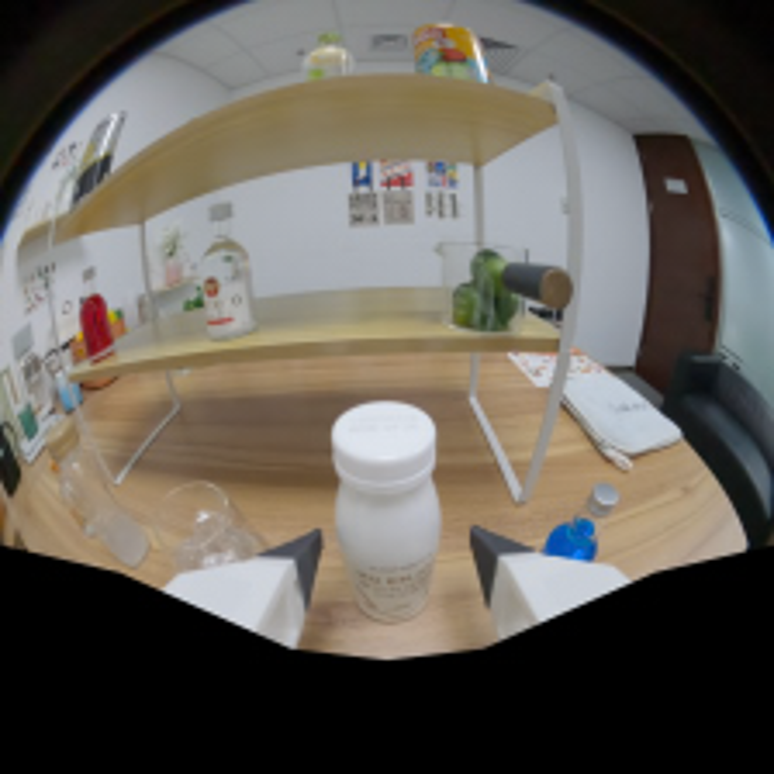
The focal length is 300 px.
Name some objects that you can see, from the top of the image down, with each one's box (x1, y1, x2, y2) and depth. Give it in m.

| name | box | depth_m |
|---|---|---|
| silver bottle cap | [211, 200, 232, 221] | 0.156 |
| clear glass bottle | [200, 204, 256, 339] | 0.168 |
| clear pitcher | [435, 242, 525, 332] | 0.166 |
| white pouch | [563, 373, 681, 470] | 0.318 |
| white plastic bottle | [332, 401, 442, 622] | 0.103 |
| clear glass cup | [155, 480, 270, 574] | 0.182 |
| clear glass bottle | [542, 484, 619, 560] | 0.139 |
| silver bottle cap | [587, 484, 619, 515] | 0.123 |

